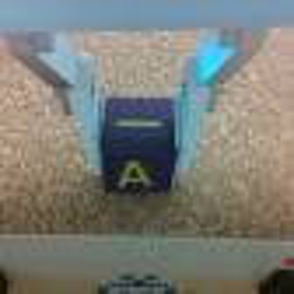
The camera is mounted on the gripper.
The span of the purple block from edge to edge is 3.4 centimetres.
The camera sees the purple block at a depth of 18.0 centimetres.
